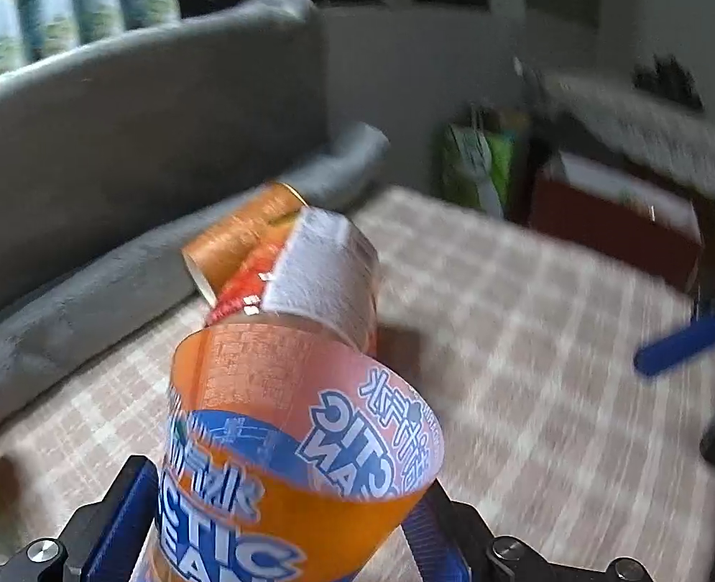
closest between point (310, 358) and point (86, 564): Point (86, 564).
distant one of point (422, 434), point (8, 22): Point (8, 22).
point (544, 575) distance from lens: 6.5 centimetres.
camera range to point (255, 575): 7.0 centimetres.
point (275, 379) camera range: 8.2 centimetres.
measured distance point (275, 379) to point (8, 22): 46.9 centimetres.
